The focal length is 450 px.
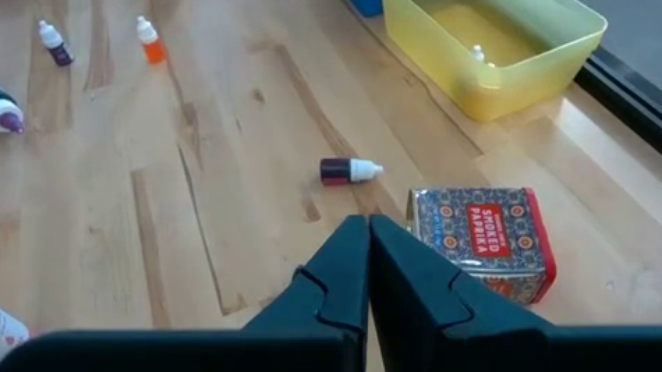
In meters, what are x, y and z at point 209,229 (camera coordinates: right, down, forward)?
(-0.092, 0.032, 0.345)

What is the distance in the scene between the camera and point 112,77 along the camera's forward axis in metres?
0.464

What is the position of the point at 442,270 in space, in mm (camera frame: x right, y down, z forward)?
(19, 14, 77)

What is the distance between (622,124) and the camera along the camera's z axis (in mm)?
384

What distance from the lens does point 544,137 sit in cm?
38.1

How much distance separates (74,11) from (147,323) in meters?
0.437

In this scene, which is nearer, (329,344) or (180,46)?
(329,344)

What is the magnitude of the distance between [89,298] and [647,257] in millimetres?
385

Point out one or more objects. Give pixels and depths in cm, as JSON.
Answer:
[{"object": "patterned tin", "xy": [481, 237], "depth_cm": 27.7}, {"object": "small dark bottle", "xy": [349, 170], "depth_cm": 35.2}]

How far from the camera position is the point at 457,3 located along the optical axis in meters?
0.498

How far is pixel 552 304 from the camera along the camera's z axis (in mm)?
295

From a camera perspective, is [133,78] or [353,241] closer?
[353,241]

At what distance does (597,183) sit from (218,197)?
29.7cm

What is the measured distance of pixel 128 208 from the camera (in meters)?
0.361

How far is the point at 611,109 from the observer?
39.7 centimetres

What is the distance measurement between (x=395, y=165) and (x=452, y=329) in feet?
1.037

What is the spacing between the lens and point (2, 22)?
54.1 centimetres

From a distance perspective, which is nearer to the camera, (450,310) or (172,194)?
(450,310)
